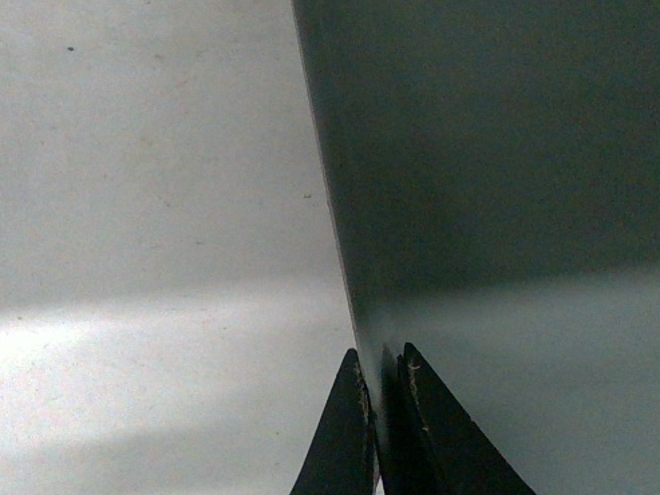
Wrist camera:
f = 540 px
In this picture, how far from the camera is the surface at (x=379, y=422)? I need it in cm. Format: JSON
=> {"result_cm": 9.0}
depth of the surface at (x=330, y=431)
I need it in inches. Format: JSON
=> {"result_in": 3.0}
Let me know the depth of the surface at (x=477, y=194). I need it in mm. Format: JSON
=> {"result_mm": 126}
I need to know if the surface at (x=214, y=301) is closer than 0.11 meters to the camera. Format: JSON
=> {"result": false}
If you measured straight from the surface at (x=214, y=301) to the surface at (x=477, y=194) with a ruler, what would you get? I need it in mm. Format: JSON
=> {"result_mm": 109}
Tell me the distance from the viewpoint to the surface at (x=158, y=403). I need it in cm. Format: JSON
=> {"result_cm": 17.8}
